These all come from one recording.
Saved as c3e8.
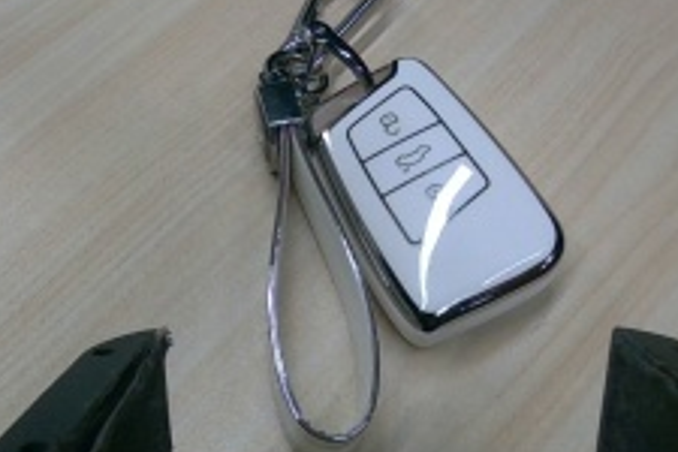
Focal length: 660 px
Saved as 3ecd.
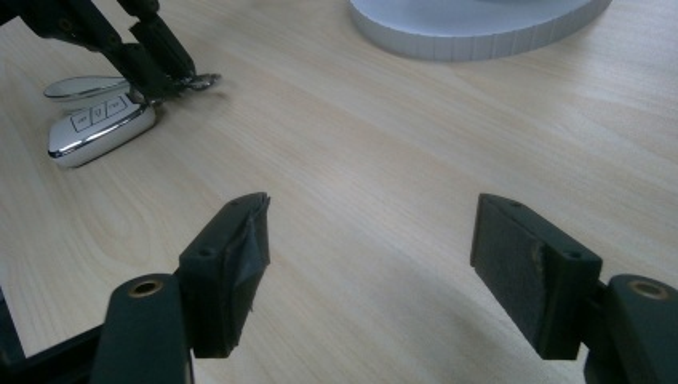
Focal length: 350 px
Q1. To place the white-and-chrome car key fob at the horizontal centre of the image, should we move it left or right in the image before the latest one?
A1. left

